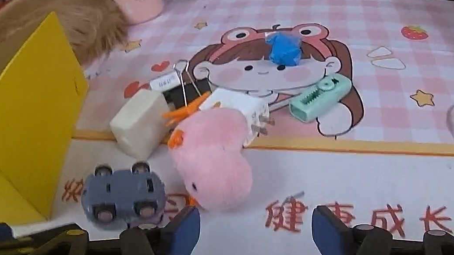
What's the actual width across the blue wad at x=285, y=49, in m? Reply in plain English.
The width across the blue wad at x=285, y=49 works out to 0.033 m.
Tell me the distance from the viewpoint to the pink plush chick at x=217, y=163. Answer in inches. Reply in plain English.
The z-distance from the camera to the pink plush chick at x=217, y=163 is 8.6 in.
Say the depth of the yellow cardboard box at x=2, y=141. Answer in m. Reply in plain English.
Measured from the camera, the yellow cardboard box at x=2, y=141 is 0.207 m away.
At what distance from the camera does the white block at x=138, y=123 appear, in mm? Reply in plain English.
The estimated depth of the white block at x=138, y=123 from the camera is 270 mm.
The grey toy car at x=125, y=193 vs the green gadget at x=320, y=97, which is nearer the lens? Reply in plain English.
Weighing the grey toy car at x=125, y=193 against the green gadget at x=320, y=97 for camera distance, the nearer is the grey toy car.
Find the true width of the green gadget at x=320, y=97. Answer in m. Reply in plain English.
In reality, the green gadget at x=320, y=97 is 0.027 m wide.
